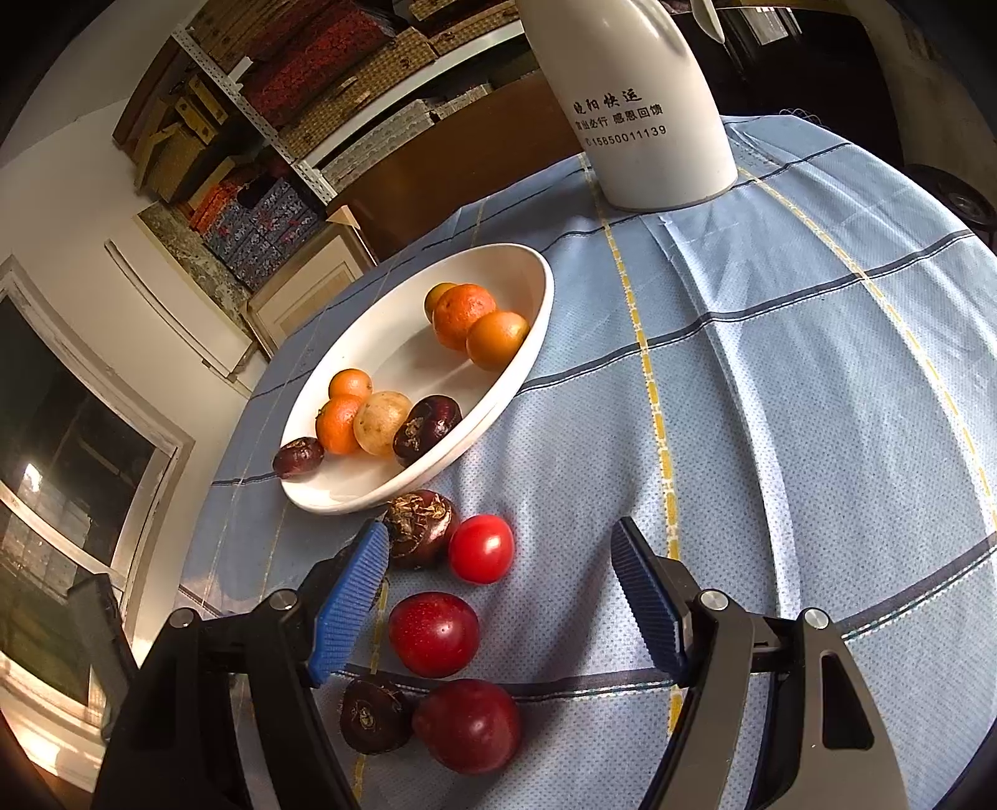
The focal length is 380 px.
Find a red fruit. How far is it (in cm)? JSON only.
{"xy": [434, 633], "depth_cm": 13.3}
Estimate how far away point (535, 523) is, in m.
0.176
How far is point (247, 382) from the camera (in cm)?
131.1
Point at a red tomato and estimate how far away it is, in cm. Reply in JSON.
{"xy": [481, 549], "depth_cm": 15.7}
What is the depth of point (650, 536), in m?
0.143
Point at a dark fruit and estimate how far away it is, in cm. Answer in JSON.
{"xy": [415, 528], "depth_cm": 18.0}
